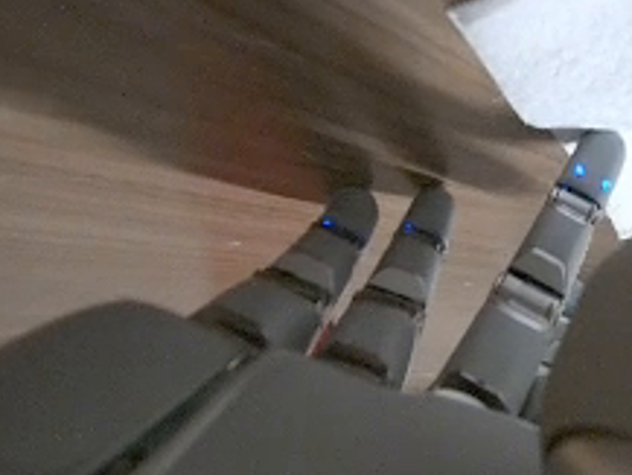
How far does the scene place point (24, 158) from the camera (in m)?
0.127

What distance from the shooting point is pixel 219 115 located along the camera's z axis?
0.121m

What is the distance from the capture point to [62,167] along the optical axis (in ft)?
0.430

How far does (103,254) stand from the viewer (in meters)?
0.167

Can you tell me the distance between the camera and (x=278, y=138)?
0.129 meters

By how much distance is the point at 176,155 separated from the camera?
13.1 centimetres
